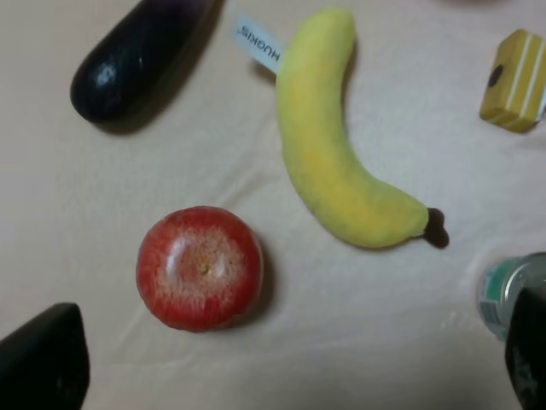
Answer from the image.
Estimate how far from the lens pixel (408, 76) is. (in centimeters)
Maybe 38.9 cm.
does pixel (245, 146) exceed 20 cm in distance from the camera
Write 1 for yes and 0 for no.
1
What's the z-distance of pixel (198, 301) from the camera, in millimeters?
277 mm, roughly.
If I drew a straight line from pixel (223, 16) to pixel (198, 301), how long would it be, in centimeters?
Estimated: 21.1 cm.
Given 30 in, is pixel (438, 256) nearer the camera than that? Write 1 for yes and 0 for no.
1
